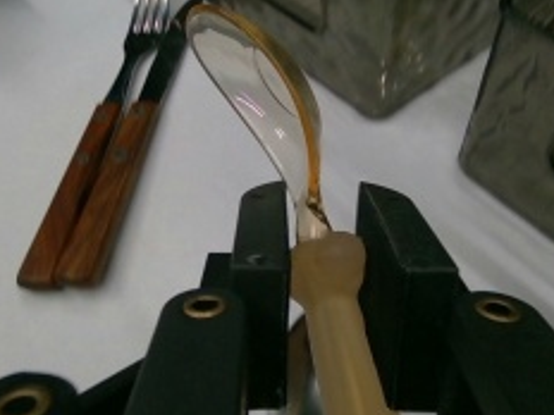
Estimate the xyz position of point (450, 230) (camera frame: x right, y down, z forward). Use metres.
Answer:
(0.066, 0.009, 0.201)

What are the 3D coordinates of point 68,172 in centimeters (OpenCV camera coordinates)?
(-9.1, -1.5, 22.4)

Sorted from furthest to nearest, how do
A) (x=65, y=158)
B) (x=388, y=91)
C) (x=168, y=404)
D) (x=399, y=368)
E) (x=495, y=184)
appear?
1. (x=65, y=158)
2. (x=388, y=91)
3. (x=495, y=184)
4. (x=399, y=368)
5. (x=168, y=404)

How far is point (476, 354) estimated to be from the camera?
0.203 feet

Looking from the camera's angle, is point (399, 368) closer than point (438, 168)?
Yes

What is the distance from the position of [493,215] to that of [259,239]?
0.491 feet

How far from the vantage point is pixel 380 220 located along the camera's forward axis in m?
0.086

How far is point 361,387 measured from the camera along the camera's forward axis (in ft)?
0.242

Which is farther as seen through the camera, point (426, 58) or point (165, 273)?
point (426, 58)

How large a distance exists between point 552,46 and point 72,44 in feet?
0.827

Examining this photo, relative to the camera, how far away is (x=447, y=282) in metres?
0.072

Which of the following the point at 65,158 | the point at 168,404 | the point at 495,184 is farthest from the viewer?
the point at 65,158

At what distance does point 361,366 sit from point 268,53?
0.225 feet

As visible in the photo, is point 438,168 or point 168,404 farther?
point 438,168

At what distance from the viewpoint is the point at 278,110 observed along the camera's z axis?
0.358ft

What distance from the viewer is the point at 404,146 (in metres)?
0.226

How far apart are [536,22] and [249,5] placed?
0.500 feet

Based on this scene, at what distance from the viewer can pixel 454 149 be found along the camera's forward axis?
0.732 feet

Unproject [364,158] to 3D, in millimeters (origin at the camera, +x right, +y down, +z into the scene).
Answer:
(38, -21, 225)

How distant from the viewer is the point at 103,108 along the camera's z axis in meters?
0.246

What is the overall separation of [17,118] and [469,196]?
0.727 ft

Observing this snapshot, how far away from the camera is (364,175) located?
21.9 cm

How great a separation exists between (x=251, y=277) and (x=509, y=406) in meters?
0.035
